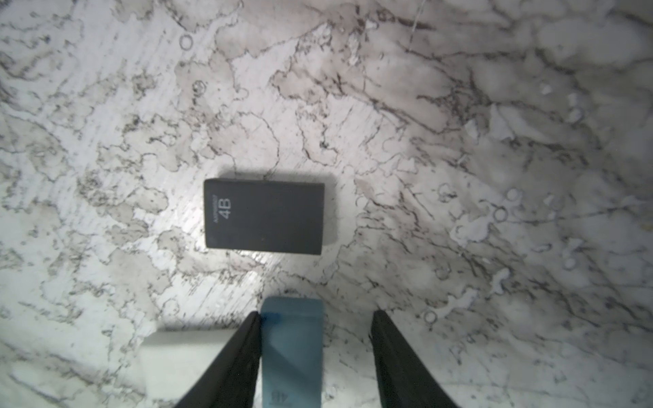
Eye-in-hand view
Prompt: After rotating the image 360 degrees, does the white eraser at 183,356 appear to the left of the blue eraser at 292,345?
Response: yes

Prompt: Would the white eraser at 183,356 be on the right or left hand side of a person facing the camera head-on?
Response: right

